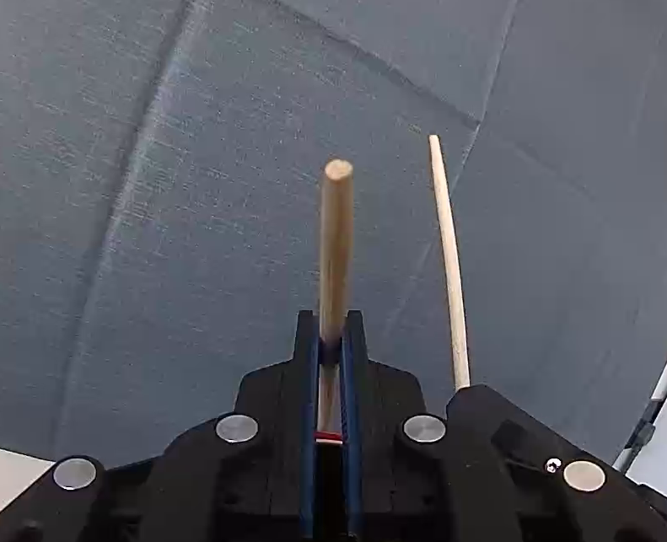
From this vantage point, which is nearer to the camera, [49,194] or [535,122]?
[49,194]

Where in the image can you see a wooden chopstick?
(333, 240)

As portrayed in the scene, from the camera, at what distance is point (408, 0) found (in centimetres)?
28.1

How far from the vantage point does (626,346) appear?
1.894ft

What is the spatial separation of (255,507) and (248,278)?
0.749 feet

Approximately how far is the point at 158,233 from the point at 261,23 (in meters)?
0.123

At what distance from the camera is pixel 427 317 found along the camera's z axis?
1.235 ft

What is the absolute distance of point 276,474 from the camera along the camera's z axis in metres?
0.079

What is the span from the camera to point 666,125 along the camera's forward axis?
0.472m

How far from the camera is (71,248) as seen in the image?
243 mm

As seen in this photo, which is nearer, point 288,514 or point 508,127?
point 288,514

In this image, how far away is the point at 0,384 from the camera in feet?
0.825

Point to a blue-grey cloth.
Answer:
[158,29]

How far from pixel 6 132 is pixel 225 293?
0.491 ft

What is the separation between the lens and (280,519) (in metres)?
0.074

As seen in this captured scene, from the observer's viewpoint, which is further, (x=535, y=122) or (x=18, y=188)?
(x=535, y=122)

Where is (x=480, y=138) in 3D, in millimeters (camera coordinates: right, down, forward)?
(102, -90, 342)

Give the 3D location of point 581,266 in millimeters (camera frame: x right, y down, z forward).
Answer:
(237, 2, 458)

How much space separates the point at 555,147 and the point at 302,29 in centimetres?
23.8
